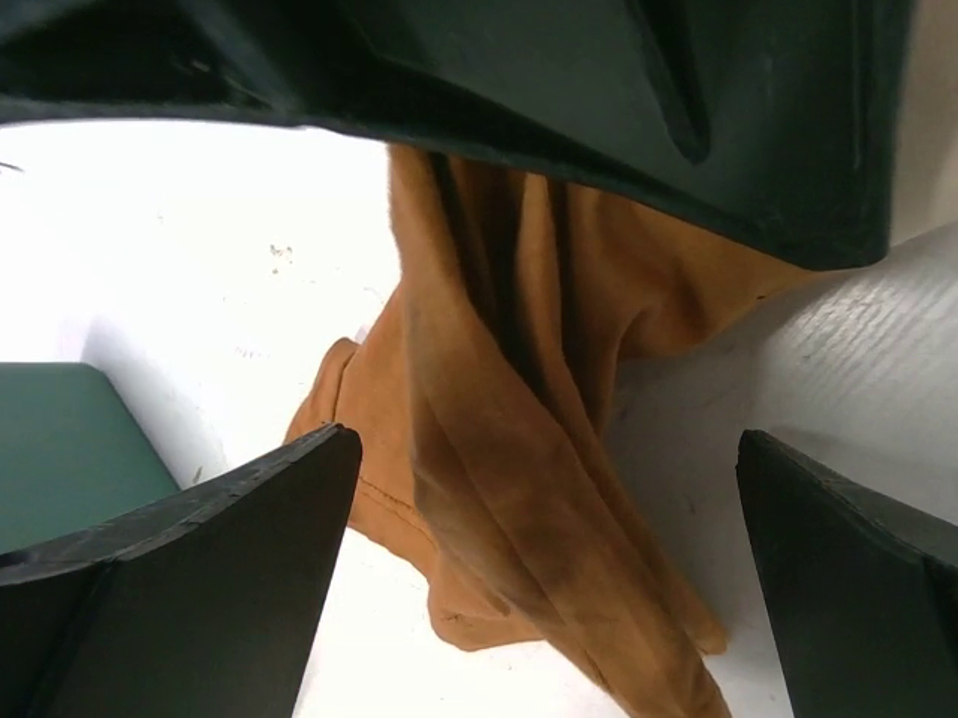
* **tool tip to the fabric at (563, 283):** 0.050 metres
